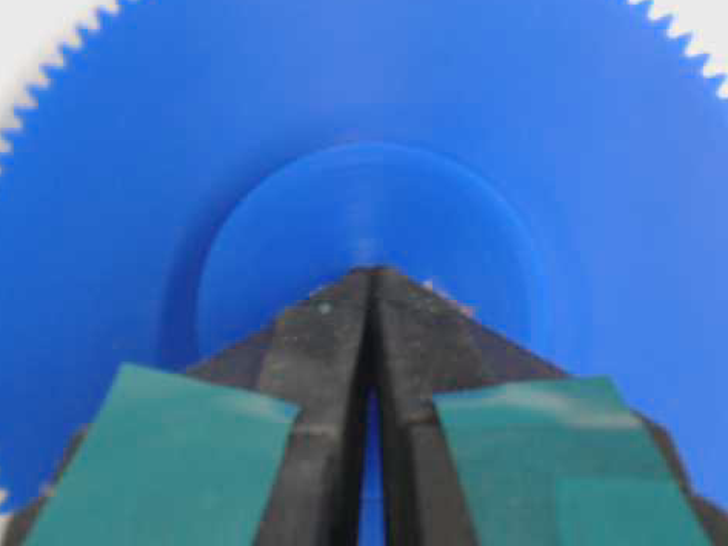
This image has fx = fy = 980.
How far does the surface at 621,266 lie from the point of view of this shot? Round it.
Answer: around 16 cm
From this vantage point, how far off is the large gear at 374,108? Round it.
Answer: around 16 cm
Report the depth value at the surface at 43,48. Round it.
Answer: around 14 cm
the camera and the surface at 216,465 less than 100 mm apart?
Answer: yes
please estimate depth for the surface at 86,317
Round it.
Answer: around 16 cm
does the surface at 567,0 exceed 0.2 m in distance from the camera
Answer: no
